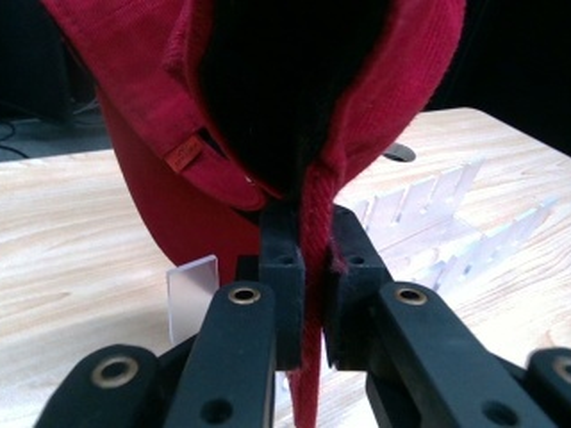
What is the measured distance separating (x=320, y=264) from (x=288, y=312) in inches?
0.60

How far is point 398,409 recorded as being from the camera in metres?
0.07

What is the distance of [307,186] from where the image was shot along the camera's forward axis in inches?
3.40

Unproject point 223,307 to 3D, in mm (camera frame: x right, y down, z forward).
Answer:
(-11, 17, 70)

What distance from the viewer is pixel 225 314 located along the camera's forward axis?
68mm

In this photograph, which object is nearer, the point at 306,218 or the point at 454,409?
the point at 454,409

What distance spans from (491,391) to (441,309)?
0.063 ft

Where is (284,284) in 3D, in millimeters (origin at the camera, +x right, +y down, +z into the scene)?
(0, 15, 80)

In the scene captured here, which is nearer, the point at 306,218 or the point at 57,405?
the point at 57,405

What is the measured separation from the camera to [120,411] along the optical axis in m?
0.05

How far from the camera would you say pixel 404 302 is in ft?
0.24

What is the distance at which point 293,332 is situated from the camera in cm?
8.2

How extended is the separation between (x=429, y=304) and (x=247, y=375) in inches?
1.48

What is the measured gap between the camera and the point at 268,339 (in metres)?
0.06

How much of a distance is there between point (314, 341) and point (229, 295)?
0.108 feet

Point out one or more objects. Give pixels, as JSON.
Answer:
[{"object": "red cap", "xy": [263, 107]}]

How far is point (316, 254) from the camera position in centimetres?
9.0

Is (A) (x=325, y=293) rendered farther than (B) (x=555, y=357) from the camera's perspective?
Yes
